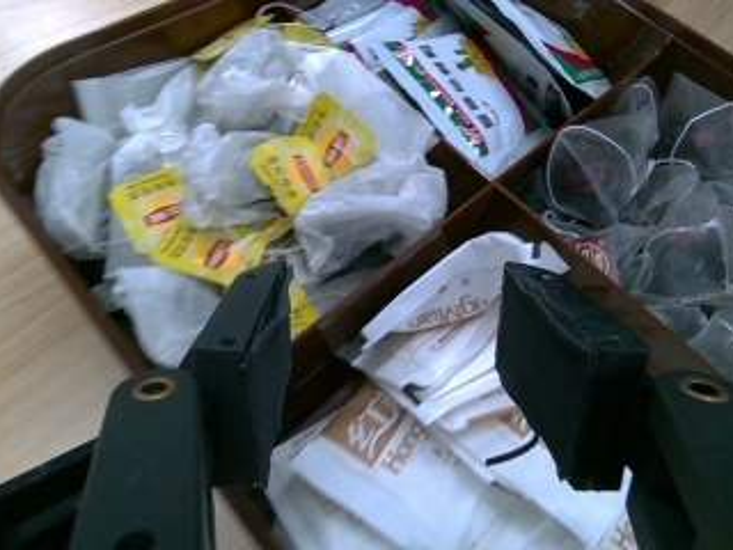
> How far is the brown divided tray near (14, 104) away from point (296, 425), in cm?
About 13.6 cm apart.
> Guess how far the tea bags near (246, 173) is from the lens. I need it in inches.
It's roughly 6.3 in from the lens.
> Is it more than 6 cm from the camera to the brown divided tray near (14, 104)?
Yes
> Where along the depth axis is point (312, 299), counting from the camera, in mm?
The depth is 168 mm.
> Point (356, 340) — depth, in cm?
17.5 cm, roughly.
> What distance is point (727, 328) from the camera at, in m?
Maybe 0.170 m.
